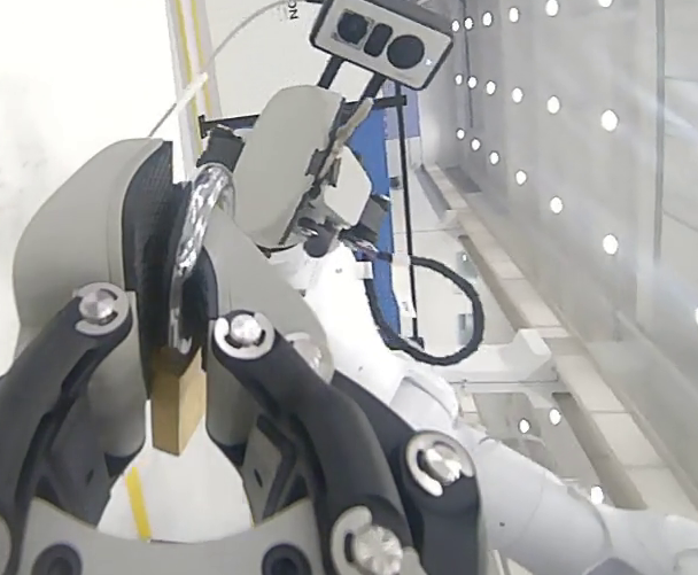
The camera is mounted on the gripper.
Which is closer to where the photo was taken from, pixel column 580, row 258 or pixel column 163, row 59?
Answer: pixel column 163, row 59
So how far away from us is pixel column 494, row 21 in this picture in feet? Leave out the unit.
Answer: 29.1
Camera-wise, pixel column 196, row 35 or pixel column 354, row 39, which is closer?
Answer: pixel column 354, row 39
